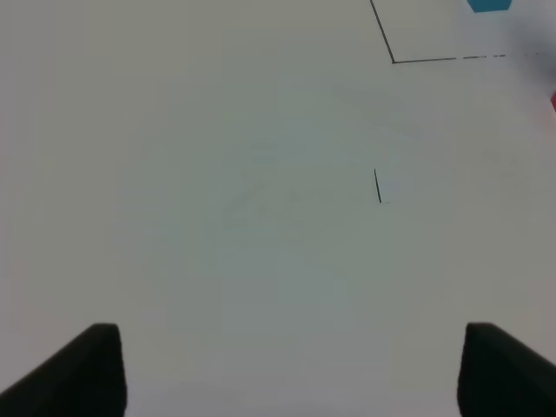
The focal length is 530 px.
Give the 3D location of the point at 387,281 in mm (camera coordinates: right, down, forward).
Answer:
(76, 51, 385)

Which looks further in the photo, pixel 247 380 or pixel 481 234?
pixel 481 234

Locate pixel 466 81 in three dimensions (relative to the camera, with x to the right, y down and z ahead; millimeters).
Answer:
(182, -130, 527)

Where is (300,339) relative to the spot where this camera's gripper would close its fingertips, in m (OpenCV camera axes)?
(0.008, 0.056, 0.232)

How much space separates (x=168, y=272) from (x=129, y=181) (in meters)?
0.097

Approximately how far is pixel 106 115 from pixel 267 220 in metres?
0.188

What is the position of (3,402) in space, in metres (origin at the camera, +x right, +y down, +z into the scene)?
(-0.047, 0.032, 0.090)

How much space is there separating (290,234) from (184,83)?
0.203 metres

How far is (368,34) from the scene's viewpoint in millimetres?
570

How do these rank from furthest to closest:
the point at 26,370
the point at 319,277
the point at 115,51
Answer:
the point at 115,51
the point at 319,277
the point at 26,370

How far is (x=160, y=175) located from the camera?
17.37 inches

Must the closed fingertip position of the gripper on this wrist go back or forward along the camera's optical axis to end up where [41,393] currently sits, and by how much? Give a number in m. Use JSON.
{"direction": "back", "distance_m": 0.031}

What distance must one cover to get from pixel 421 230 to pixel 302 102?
17.3 cm

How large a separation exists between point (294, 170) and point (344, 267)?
0.102m

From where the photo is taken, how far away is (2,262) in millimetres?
385

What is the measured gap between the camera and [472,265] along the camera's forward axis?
39.6 centimetres

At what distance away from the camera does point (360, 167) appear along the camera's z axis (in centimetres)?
45.3

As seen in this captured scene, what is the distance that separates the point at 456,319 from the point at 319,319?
0.096 metres

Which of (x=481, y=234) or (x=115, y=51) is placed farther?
(x=115, y=51)

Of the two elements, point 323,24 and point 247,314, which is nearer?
point 247,314

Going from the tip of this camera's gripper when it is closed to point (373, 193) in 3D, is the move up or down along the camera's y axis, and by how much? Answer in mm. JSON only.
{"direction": "up", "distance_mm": 45}

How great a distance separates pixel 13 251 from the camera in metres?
0.391

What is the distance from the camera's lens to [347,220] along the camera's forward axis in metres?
0.418

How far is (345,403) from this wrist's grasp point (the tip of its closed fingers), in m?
0.229

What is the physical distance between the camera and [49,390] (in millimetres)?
94

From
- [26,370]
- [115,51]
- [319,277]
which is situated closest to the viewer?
[26,370]

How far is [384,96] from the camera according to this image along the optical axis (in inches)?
20.07
